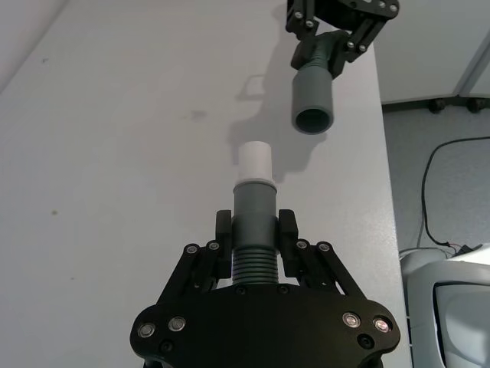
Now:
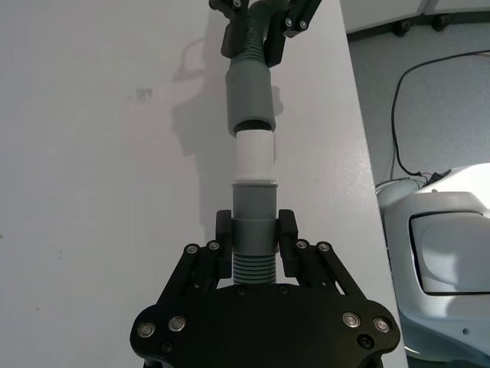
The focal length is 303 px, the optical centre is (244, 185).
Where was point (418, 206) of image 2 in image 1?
[443, 274]
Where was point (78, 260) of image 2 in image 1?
[118, 245]
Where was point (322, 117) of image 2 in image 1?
[352, 154]
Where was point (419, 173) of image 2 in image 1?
[447, 243]
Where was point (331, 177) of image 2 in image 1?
[355, 206]
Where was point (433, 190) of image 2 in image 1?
[461, 261]
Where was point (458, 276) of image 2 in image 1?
[486, 355]
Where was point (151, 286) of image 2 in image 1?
hidden
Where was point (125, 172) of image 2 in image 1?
[172, 179]
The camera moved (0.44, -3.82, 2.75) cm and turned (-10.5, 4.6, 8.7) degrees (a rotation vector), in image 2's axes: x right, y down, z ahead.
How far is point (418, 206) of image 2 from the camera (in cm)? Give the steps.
In image 1: (443, 274)
Lens distortion: small
With the camera's turn undone = (443, 274) rotated by (10.5, -4.6, -8.7) degrees = (411, 187)
Shift in y = 187 - 206 = -19 px
Pixels from centre = 187 - 185 = 2 px
Depth = (focal length * move down - pixels from centre * move ahead) / shift = (303 * (-3.82) - 2 * 2.75) / (-19) = (-1157.46 - 5.5) / (-19) = -1162.96 / (-19) = 61.2 cm
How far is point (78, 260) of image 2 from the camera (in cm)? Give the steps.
In image 1: (118, 245)
Lens distortion: small
With the camera's turn undone = (118, 245) rotated by (10.5, -4.6, -8.7) degrees = (99, 210)
Shift in y = 210 - 260 = -50 px
Pixels from centre = 210 - 185 = 25 px
Depth = (focal length * move down - pixels from centre * move ahead) / shift = (303 * (-3.82) - 25 * 2.75) / (-50) = (-1157.46 - 68.75) / (-50) = -1226.21 / (-50) = 24.5 cm
